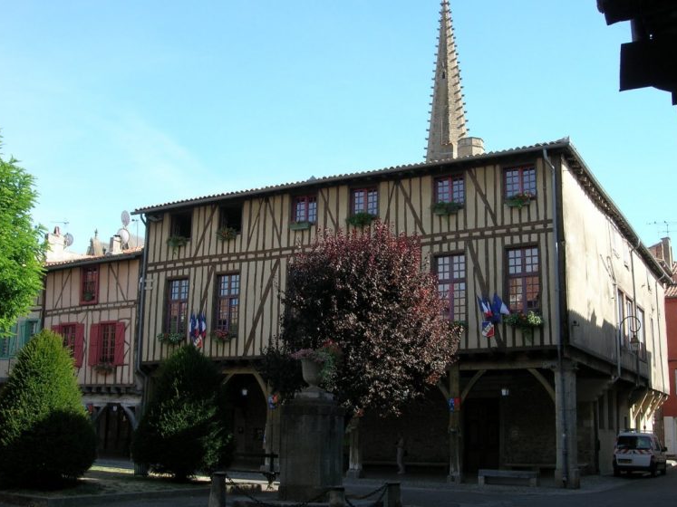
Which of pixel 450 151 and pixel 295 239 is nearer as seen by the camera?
pixel 295 239

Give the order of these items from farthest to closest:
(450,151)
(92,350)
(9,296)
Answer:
(450,151)
(92,350)
(9,296)

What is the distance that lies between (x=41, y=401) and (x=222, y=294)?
10758 mm

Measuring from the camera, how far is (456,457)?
2107 cm

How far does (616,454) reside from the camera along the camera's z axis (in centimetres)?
2418

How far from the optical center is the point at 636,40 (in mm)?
4607

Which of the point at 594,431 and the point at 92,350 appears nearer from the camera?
the point at 594,431

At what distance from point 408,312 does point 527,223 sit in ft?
15.8

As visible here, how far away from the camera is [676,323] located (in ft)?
144

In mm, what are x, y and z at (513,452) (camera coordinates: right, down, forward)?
(5214, 5929, 23827)

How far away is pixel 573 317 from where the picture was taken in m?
20.3

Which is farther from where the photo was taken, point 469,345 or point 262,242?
point 262,242

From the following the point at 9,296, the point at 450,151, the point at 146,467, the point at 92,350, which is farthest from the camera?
the point at 450,151

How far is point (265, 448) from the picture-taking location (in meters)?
24.3

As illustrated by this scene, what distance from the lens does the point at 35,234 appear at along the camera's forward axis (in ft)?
76.0

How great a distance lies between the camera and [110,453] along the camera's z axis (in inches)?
1244

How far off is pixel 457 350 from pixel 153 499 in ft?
29.6

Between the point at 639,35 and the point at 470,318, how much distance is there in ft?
54.8

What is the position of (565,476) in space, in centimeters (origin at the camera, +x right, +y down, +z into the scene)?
(553, 545, 1951)

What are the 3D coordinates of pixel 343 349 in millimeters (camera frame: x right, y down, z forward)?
(99, 2106, 17468)

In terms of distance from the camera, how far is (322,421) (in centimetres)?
1253

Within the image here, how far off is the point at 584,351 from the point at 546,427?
357 cm

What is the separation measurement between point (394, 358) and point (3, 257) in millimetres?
11115
